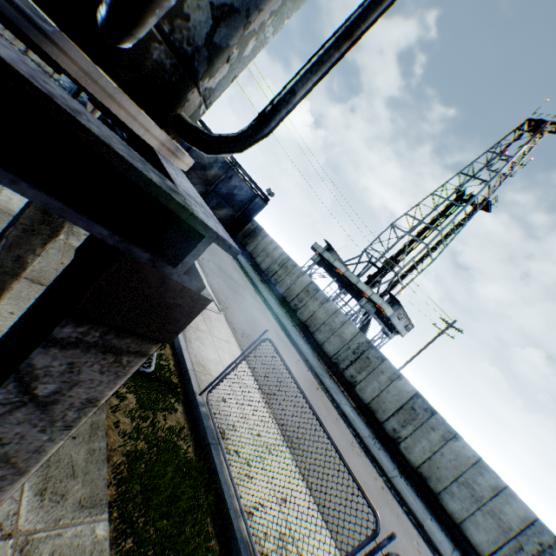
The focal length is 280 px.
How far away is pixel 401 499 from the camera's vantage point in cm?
1161

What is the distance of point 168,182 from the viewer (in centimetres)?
82

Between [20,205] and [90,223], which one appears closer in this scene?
[90,223]

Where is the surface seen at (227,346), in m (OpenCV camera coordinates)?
(-1.73, 2.33, 9.48)

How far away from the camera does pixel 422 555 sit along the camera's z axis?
9414 millimetres

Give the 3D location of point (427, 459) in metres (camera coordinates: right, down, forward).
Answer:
(7.58, 9.17, 14.07)

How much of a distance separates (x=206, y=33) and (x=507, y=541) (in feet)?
61.1

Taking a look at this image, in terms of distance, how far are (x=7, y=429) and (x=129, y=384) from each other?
487 cm

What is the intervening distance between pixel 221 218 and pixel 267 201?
5427 mm

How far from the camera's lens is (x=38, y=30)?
846mm

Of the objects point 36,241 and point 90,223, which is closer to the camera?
point 90,223

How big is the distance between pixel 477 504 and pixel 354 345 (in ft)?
30.3

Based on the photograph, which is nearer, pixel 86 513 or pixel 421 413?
pixel 86 513

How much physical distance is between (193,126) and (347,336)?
63.3ft

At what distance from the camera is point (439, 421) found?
47.6ft

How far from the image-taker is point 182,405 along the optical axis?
599 cm

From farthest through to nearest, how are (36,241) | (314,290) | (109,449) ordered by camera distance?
(314,290) → (109,449) → (36,241)

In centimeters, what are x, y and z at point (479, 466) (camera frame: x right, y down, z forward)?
(941, 880, 1295)

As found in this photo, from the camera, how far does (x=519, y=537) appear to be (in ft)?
37.4

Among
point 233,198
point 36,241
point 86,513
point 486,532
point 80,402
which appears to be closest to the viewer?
point 80,402

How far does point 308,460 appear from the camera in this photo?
8352mm

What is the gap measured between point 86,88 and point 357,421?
16.9 meters

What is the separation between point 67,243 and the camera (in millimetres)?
6863
